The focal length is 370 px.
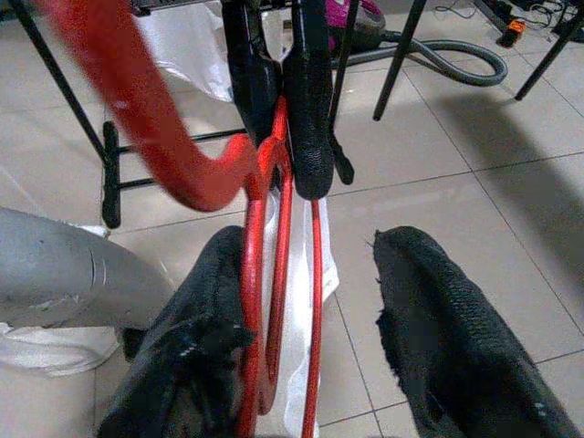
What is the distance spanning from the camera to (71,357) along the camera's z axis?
0.75 meters

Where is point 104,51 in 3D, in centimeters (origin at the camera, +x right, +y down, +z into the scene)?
(-4.8, -4.3, 9.6)

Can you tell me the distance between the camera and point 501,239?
992mm

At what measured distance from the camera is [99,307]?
356 millimetres

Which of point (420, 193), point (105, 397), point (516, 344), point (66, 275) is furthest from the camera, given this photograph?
point (420, 193)

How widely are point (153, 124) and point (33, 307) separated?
282 mm

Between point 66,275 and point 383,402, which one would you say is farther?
point 383,402

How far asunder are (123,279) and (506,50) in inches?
64.71

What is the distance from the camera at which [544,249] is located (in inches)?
38.69

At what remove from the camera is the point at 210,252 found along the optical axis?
77 mm

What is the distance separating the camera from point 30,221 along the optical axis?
29.6cm

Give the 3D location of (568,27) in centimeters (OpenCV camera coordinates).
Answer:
(83.5, -56.8, 109.8)

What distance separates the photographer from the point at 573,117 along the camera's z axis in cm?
125.8

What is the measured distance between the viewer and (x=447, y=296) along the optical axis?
0.220 feet

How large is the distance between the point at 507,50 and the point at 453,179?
74.8cm

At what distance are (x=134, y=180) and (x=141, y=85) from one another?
1.01 metres

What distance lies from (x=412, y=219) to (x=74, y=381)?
88.4 centimetres

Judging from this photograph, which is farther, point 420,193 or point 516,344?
point 420,193

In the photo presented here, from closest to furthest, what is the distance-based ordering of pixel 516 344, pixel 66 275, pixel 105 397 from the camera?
1. pixel 516 344
2. pixel 66 275
3. pixel 105 397

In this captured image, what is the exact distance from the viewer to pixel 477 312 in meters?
0.06

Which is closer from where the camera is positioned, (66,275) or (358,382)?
(66,275)

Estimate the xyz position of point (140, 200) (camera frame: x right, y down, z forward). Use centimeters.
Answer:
(-40.3, -4.6, 99.4)

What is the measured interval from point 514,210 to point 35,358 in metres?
1.22
